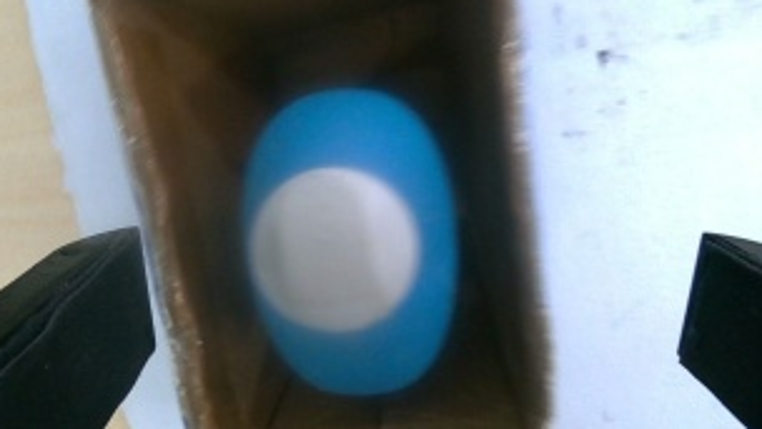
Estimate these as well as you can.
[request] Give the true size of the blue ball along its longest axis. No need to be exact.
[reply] 76 millimeters
